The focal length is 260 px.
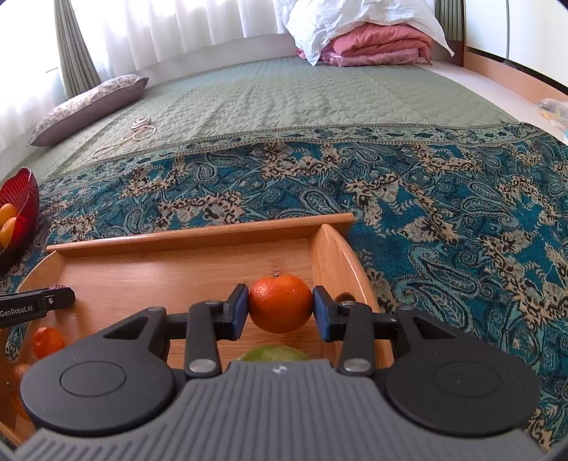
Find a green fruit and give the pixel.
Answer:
(273,353)

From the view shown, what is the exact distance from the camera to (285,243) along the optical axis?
24.1 centimetres

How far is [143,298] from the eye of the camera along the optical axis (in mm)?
211

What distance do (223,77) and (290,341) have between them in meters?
1.16

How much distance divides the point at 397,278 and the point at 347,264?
0.06 meters

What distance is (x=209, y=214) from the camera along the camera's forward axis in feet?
0.99

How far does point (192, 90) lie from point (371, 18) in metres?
0.83

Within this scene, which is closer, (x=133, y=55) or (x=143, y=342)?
(x=143, y=342)

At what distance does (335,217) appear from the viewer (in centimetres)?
23.7

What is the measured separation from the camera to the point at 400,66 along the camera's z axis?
0.90 meters

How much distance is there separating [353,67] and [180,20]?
1001 millimetres

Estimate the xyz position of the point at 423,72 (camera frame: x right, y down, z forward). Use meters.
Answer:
(0.569, -0.612, 0.814)

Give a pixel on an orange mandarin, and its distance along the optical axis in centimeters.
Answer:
(280, 303), 12.1 centimeters

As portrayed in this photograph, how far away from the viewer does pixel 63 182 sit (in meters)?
0.46

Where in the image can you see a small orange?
(48,342)

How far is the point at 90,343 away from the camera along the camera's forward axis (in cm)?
5.5

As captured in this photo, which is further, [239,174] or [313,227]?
[239,174]

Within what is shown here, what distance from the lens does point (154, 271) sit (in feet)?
0.77

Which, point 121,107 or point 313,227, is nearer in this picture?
point 313,227

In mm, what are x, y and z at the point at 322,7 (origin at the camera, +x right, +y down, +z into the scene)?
(178, -947, 847)
